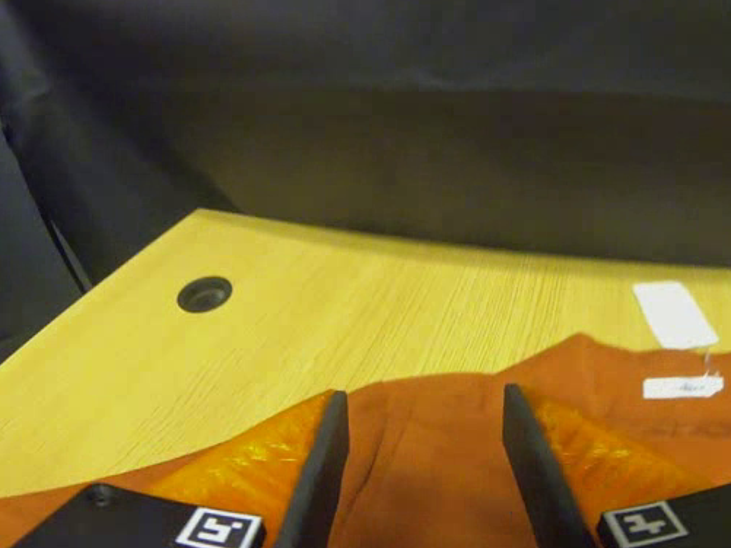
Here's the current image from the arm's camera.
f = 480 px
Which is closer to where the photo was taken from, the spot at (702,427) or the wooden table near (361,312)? The spot at (702,427).
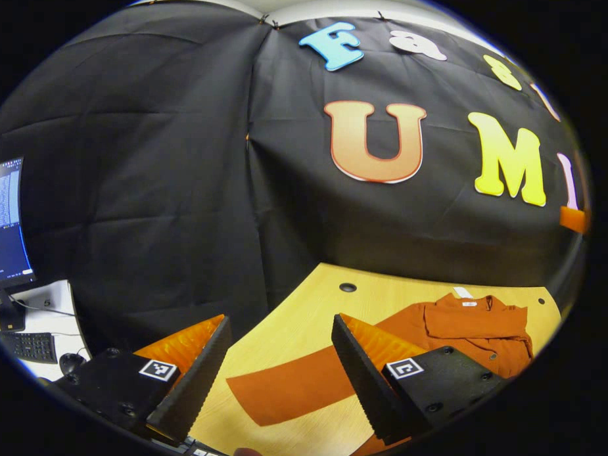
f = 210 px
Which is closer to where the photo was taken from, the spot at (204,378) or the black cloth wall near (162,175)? The spot at (204,378).
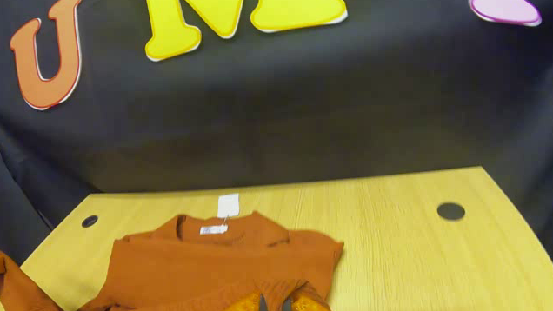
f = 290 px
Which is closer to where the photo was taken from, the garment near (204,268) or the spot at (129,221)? The garment near (204,268).
